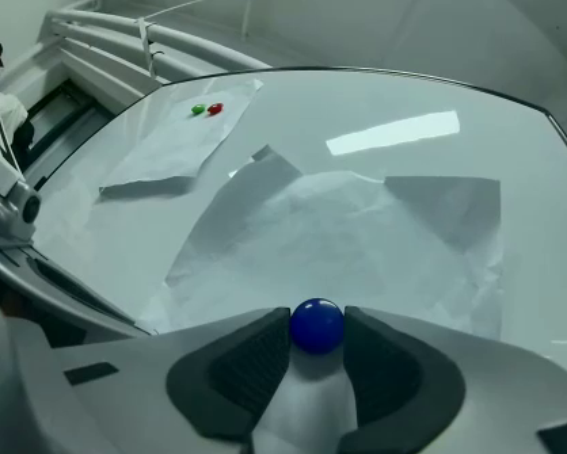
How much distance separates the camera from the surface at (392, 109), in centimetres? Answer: 19.5 centimetres
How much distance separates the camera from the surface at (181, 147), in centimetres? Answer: 24.0 centimetres
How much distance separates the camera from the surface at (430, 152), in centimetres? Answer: 14.7 centimetres
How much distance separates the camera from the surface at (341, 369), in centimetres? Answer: 9.1 centimetres
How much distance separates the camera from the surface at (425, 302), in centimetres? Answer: 9.4 centimetres
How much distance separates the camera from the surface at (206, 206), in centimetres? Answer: 17.7 centimetres
